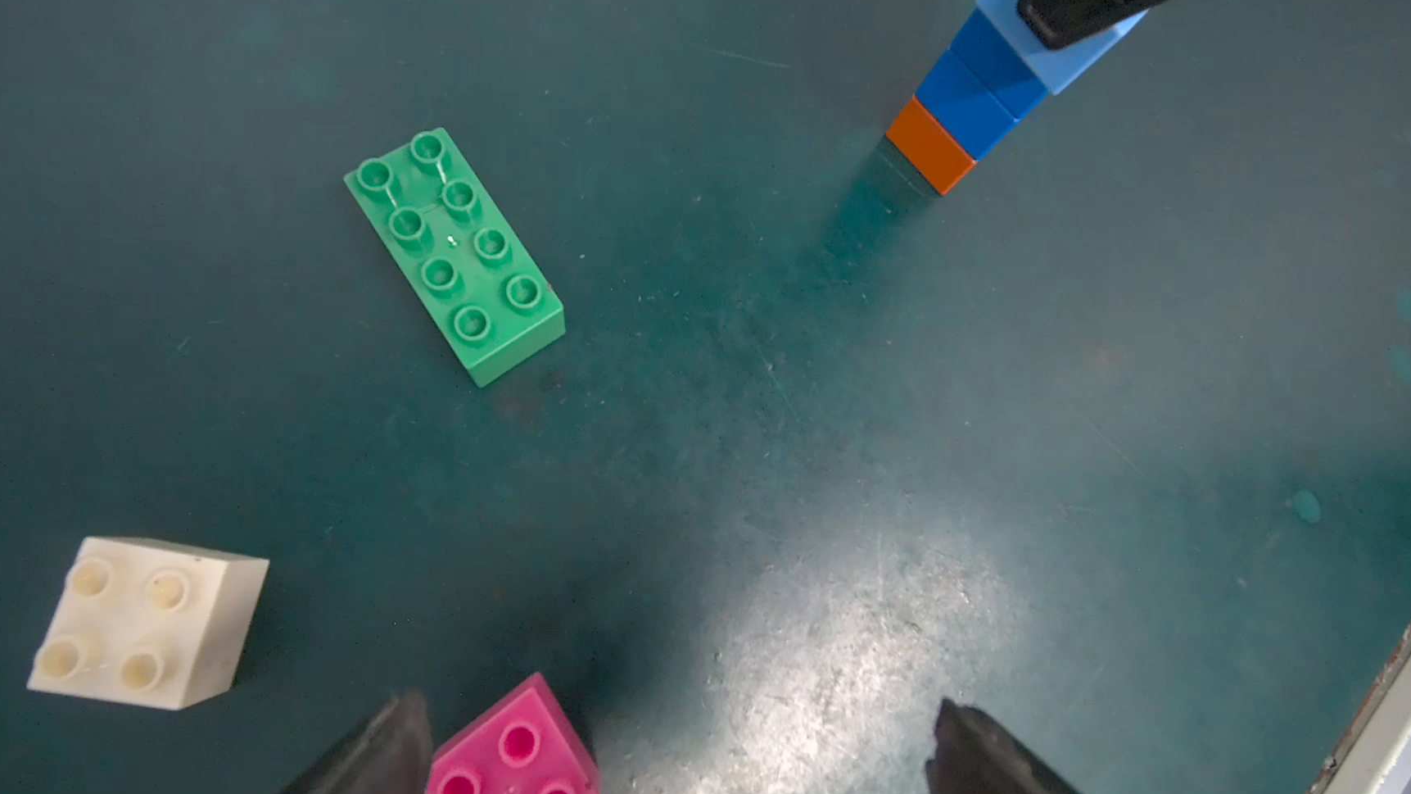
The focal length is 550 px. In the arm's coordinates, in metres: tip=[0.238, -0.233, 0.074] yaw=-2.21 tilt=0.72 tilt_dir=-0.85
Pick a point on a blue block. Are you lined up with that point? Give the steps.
Blue block: at (970, 103)
Going straight down, the gripper lands at: (644, 674)
Offset right in the image ≈ 0.099 m
Offset up in the image ≈ 0.162 m
Image right, in the arm's axes = (cos(yaw), sin(yaw)) = (cos(-2.21), sin(-2.21)) = (-0.597, -0.803)
Image up, in the arm's axes = (-sin(yaw), cos(yaw)) = (0.803, -0.597)
Move = offset right × image right + offset up × image up = 0.099 × (-0.597, -0.803) + 0.162 × (0.803, -0.597) = (0.071, -0.176) m
Goal = tip + move = (0.238, -0.233) + (0.071, -0.176) = (0.309, -0.409) m
Length of the move = √(0.071² + (-0.176)²) = 0.190 m
Lined up (within 0.02 m)? 0.190 ≥ 0.02, so no
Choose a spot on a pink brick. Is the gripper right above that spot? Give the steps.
Pink brick: at (512, 780)
Going straight down, the gripper lands at: (644, 674)
Offset right in the image ≈ -0.033 m
Offset up in the image ≈ -0.019 m
Image right, in the arm's axes = (cos(yaw), sin(yaw)) = (cos(-2.21), sin(-2.21)) = (-0.597, -0.803)
Image up, in the arm's axes = (-sin(yaw), cos(yaw)) = (0.803, -0.597)
Move = offset right × image right + offset up × image up = -0.033 × (-0.597, -0.803) + (-0.019) × (0.803, -0.597) = (0.004, 0.038) m
Goal = tip + move = (0.238, -0.233) + (0.004, 0.038) = (0.242, -0.195) m
Length of the move = √(0.004² + 0.038²) = 0.038 m
Lined up (within 0.02 m)? 0.038 ≥ 0.02, so no
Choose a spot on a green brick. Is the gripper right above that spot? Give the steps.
Green brick: at (453, 252)
Going straight down, the gripper lands at: (644, 674)
Offset right in the image ≈ -0.057 m
Offset up in the image ≈ 0.107 m
Image right, in the arm's axes = (cos(yaw), sin(yaw)) = (cos(-2.21), sin(-2.21)) = (-0.597, -0.803)
Image up, in the arm's axes = (-sin(yaw), cos(yaw)) = (0.803, -0.597)
Move = offset right × image right + offset up × image up = -0.057 × (-0.597, -0.803) + 0.107 × (0.803, -0.597) = (0.120, -0.018) m
Goal = tip + move = (0.238, -0.233) + (0.120, -0.018) = (0.358, -0.251) m
Length of the move = √(0.120² + (-0.018)²) = 0.121 m
Lined up (within 0.02 m)? 0.121 ≥ 0.02, so no
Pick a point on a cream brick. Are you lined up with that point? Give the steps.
Cream brick: at (144, 623)
Going straight down, the gripper lands at: (644, 674)
Offset right in the image ≈ -0.115 m
Offset up in the image ≈ 0.015 m
Image right, in the arm's axes = (cos(yaw), sin(yaw)) = (cos(-2.21), sin(-2.21)) = (-0.597, -0.803)
Image up, in the arm's axes = (-sin(yaw), cos(yaw)) = (0.803, -0.597)
Move = offset right × image right + offset up × image up = -0.115 × (-0.597, -0.803) + 0.015 × (0.803, -0.597) = (0.081, 0.083) m
Goal = tip + move = (0.238, -0.233) + (0.081, 0.083) = (0.319, -0.150) m
Length of the move = √(0.081² + 0.083²) = 0.116 m
Lined up (within 0.02 m)? 0.116 ≥ 0.02, so no
